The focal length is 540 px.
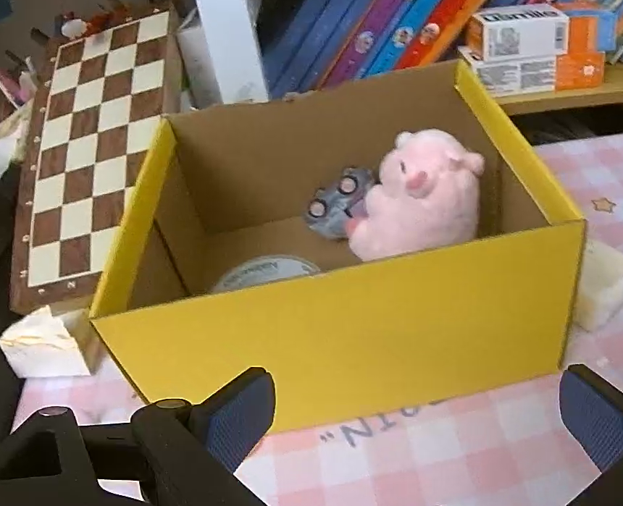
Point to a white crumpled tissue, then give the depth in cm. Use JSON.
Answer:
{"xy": [45, 342], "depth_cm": 36.2}

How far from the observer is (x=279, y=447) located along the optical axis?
30.6cm

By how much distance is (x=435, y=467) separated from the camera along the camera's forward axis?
27.4 centimetres

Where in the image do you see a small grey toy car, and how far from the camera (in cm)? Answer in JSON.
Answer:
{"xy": [335, 201], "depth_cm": 40.3}

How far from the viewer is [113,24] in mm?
484

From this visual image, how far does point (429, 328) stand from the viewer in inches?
10.20

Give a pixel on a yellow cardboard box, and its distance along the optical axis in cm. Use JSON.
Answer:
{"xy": [345, 324], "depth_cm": 25.3}

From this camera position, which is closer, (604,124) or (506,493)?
(506,493)

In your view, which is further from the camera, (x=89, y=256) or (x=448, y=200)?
(x=89, y=256)

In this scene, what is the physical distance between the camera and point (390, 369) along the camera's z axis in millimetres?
279

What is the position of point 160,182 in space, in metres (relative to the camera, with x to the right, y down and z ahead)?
(-0.107, -0.048, 0.366)

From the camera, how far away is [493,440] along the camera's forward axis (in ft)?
0.910

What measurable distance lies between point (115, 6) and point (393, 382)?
1.827 ft

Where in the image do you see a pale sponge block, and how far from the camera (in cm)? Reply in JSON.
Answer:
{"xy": [606, 284], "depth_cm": 30.4}

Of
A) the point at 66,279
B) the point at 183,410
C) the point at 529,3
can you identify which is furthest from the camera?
the point at 529,3

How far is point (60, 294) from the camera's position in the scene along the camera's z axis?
0.390 meters

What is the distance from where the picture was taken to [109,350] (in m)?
0.258

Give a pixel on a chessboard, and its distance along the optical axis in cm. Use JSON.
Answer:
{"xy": [95, 150], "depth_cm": 43.1}

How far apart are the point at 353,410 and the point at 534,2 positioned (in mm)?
440

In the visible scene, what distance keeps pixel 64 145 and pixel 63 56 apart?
4.50 inches

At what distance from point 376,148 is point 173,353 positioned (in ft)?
0.815

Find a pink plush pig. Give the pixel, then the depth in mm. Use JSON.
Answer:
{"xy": [418, 197], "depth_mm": 314}

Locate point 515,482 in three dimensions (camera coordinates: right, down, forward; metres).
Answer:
(0.104, 0.124, 0.254)
